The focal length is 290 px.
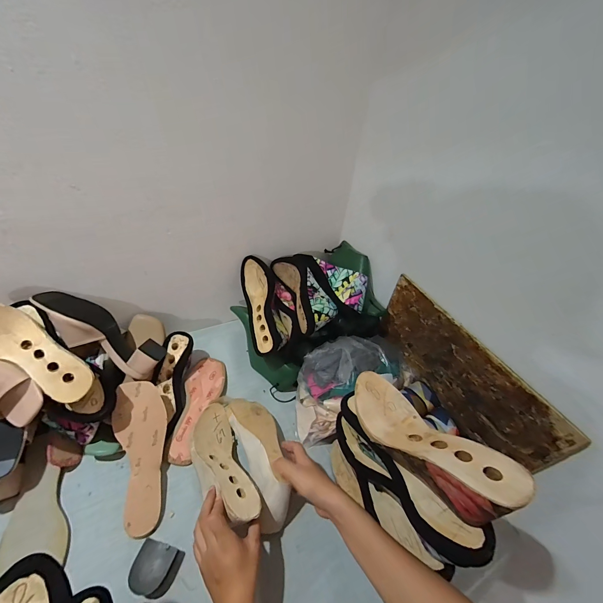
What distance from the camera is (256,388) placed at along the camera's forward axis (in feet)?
2.174

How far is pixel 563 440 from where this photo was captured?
39.8 cm

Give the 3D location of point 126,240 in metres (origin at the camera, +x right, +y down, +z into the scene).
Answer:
(-0.340, -0.119, 0.563)

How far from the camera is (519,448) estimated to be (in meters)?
0.456

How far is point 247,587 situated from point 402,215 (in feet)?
2.122

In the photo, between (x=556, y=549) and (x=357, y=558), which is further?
(x=556, y=549)

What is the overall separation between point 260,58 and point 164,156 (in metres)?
0.254

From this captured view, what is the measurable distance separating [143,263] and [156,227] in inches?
3.22

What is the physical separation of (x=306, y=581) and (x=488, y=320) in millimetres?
499

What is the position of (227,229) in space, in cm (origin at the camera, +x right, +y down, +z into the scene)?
(-16.5, -16.1, 64.7)

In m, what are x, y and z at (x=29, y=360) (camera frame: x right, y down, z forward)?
(-0.421, 0.091, 0.448)

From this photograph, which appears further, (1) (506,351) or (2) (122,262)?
(2) (122,262)

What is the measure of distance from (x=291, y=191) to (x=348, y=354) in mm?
405

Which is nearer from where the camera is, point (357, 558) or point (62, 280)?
point (357, 558)

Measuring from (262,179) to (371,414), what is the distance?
539mm

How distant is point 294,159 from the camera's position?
660 mm

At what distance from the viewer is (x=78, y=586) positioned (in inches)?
15.89

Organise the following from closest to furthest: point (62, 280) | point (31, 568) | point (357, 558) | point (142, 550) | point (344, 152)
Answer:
point (31, 568), point (357, 558), point (142, 550), point (62, 280), point (344, 152)

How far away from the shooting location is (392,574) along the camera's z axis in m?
0.330

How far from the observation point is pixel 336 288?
2.083 ft

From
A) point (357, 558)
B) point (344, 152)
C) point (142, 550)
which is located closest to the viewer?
point (357, 558)

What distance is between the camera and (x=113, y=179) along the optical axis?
493mm

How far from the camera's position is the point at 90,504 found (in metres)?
0.482
